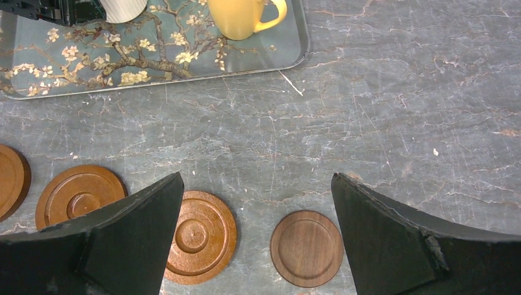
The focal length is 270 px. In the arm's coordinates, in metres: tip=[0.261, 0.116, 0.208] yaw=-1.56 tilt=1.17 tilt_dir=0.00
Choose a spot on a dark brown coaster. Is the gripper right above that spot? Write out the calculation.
Dark brown coaster: at (306, 249)
Where the gripper would land: (255, 205)
Offset right in the image ≈ 0.061 m
Offset up in the image ≈ -0.054 m
Image right, in the arm's axes = (cos(yaw), sin(yaw)) = (cos(-1.56), sin(-1.56)) = (0.011, -1.000)
Image up, in the arm's axes = (-sin(yaw), cos(yaw)) = (1.000, 0.011)
Move = offset right × image right + offset up × image up = 0.061 × (0.011, -1.000) + (-0.054) × (1.000, 0.011) = (-0.053, -0.062) m
Goal = tip + move = (0.261, 0.116) + (-0.053, -0.062) = (0.208, 0.054) m
Distance to move = √((-0.053)² + (-0.062)²) = 0.082 m
Lined up (within 0.02 m)? 0.082 ≥ 0.02, so no
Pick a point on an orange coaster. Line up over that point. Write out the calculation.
Orange coaster: at (85, 187)
Where the gripper would land: (255, 205)
Offset right in the image ≈ -0.217 m
Offset up in the image ≈ 0.021 m
Image right, in the arm's axes = (cos(yaw), sin(yaw)) = (cos(-1.56), sin(-1.56)) = (0.011, -1.000)
Image up, in the arm's axes = (-sin(yaw), cos(yaw)) = (1.000, 0.011)
Move = offset right × image right + offset up × image up = -0.217 × (0.011, -1.000) + 0.021 × (1.000, 0.011) = (0.019, 0.217) m
Goal = tip + move = (0.261, 0.116) + (0.019, 0.217) = (0.280, 0.333) m
Distance to move = √(0.019² + 0.217²) = 0.218 m
Lined up to begin with (within 0.02 m)? 0.218 ≥ 0.02, so no
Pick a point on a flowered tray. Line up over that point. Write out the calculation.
Flowered tray: at (169, 47)
Where the gripper would land: (255, 205)
Offset right in the image ≈ -0.129 m
Offset up in the image ≈ 0.228 m
Image right, in the arm's axes = (cos(yaw), sin(yaw)) = (cos(-1.56), sin(-1.56)) = (0.011, -1.000)
Image up, in the arm's axes = (-sin(yaw), cos(yaw)) = (1.000, 0.011)
Move = offset right × image right + offset up × image up = -0.129 × (0.011, -1.000) + 0.228 × (1.000, 0.011) = (0.227, 0.132) m
Goal = tip + move = (0.261, 0.116) + (0.227, 0.132) = (0.488, 0.248) m
Distance to move = √(0.227² + 0.132²) = 0.263 m
Lined up to begin with (within 0.02 m)? 0.263 ≥ 0.02, so no
